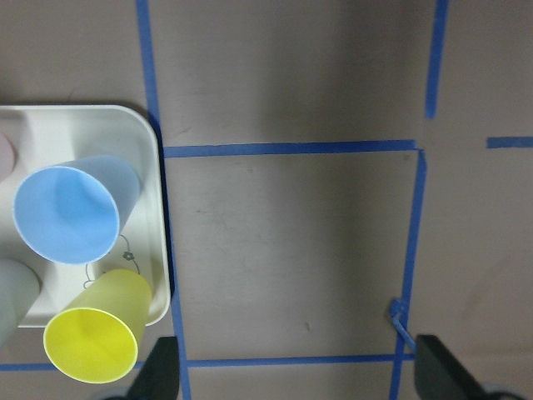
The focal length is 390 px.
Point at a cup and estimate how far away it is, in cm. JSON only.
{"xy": [93, 337], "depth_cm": 35.2}
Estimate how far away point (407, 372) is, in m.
0.435
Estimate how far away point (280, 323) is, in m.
0.411
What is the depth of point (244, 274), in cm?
39.0
